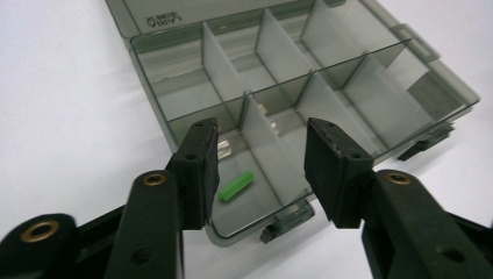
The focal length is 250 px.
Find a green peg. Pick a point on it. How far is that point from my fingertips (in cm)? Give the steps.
Where the fingertips would meet: at (257, 128), depth ≈ 10.8 cm
Green peg: at (236, 187), depth ≈ 15.2 cm
Forward = object depth − fingertip depth = 15.2 − 10.8 = 4.4 cm
Right of the fingertips ≈ -1.1 cm
Down from the fingertips ≈ 3.4 cm
Distance = √(forward² + right² + down²) = √(4.4² + (-1.1)² + 3.4²) = 5.7 cm
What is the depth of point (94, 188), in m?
0.147
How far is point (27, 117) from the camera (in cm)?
16.1
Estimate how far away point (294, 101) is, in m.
0.185
